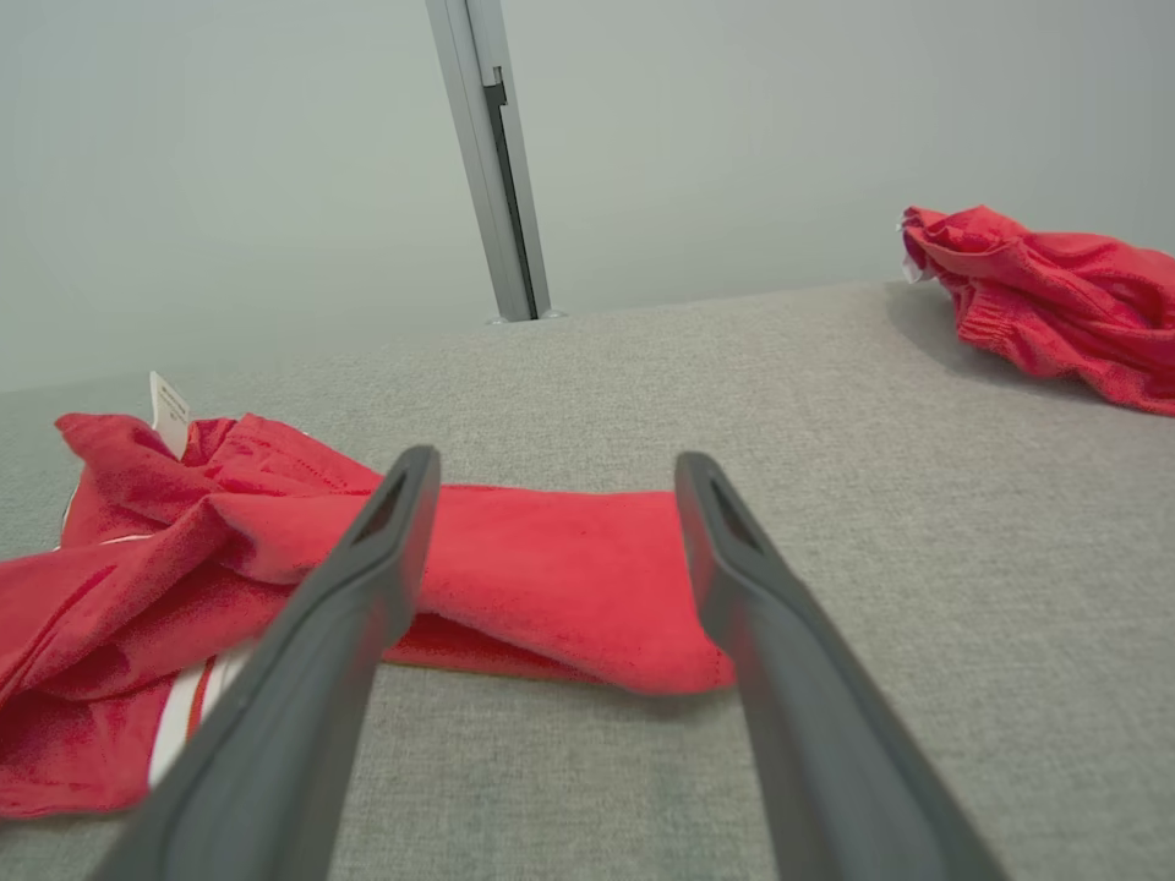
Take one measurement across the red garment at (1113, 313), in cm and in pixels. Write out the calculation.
True size ~ 6.3 cm
Endpoints: (1091, 389), (1133, 246)
Size in pixels = sqrt((1133 - 1091)**2 + (389 - 246)**2) = 149 px
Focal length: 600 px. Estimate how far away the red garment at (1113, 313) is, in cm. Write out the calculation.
Depth = focal length * true size / size in pixels = 600 * 6.3 / 149 = 25.4 cm
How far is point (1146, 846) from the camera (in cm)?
12.6
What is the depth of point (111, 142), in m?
0.628
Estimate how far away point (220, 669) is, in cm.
18.3
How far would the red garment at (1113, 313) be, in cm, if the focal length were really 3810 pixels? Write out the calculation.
Depth = focal length * true size / size in pixels = 3810 * 6.3 / 149 = 161.1 cm
